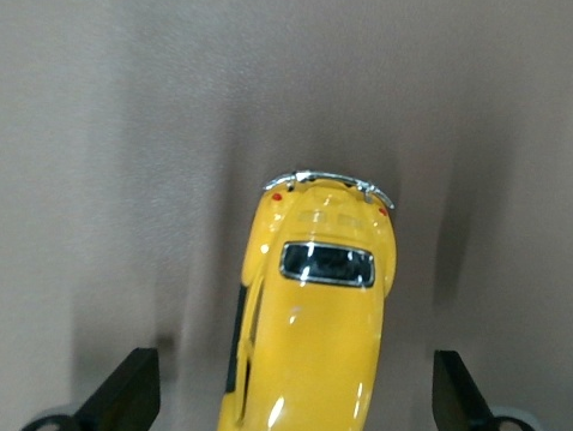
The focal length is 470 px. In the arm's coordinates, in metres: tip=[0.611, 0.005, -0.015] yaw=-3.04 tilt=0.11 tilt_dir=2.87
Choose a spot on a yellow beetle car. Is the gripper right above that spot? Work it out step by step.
Yellow beetle car: at (313, 336)
Where the gripper would land: (298, 360)
Gap right in the image ≈ 0.003 m
Gap up in the image ≈ 0.029 m
Image right, in the arm's axes = (cos(yaw), sin(yaw)) = (cos(-3.04), sin(-3.04)) = (-0.995, -0.101)
Image up, in the arm's axes = (-sin(yaw), cos(yaw)) = (0.101, -0.995)
Move = gap right × image right + gap up × image up = 0.003 × (-0.995, -0.101) + 0.029 × (0.101, -0.995) = (0.000, -0.029) m
New position = tip + move = (0.611, 0.005) + (0.000, -0.029) = (0.611, -0.024) m
Length of the move = √(0.000² + (-0.029)²) = 0.029 m
Lined up (within 0.02 m)? 0.029 ≥ 0.02, so no
